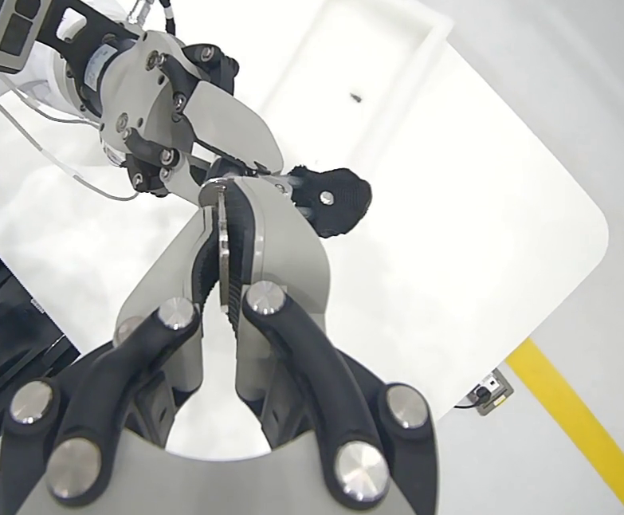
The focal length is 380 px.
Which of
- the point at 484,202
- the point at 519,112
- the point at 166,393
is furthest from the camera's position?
the point at 519,112

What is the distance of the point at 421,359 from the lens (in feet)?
1.689

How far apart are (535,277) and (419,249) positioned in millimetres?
156

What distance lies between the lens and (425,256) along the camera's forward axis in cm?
50.3

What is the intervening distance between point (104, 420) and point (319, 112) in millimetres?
441

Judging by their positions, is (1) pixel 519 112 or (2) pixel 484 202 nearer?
(2) pixel 484 202

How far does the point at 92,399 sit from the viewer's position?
0.065m

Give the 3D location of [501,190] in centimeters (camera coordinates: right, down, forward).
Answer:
(23.2, -8.5, 51.4)

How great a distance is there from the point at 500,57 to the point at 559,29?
0.735ft

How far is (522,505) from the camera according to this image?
1326 mm

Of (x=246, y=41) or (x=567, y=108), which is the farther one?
(x=567, y=108)

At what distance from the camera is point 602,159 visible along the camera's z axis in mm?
1259

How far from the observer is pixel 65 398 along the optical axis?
0.228 ft

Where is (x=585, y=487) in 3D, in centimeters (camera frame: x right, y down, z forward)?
(84.0, 71.0, 136.7)

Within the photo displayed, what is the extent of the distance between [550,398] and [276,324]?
1475 mm

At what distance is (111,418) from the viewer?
0.210 ft

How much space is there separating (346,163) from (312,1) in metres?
0.203

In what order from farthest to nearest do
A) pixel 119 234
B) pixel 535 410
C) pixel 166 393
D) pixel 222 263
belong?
pixel 535 410 → pixel 119 234 → pixel 222 263 → pixel 166 393

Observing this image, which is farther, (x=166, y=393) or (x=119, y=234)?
(x=119, y=234)

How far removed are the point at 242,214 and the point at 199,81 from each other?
10.3cm

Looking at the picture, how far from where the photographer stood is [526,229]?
0.525 meters

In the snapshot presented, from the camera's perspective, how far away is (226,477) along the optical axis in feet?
0.203

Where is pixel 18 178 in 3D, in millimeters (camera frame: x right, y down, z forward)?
(-364, -94, 405)
